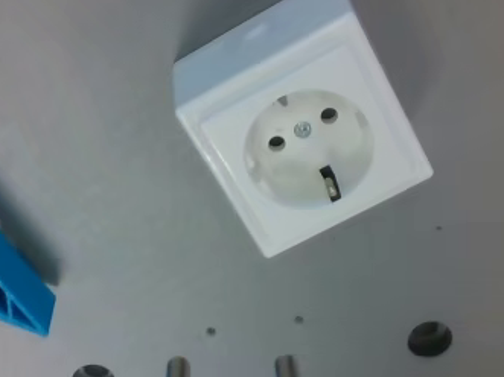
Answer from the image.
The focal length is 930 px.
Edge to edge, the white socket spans 5.8 cm.
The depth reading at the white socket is 29.0 cm.
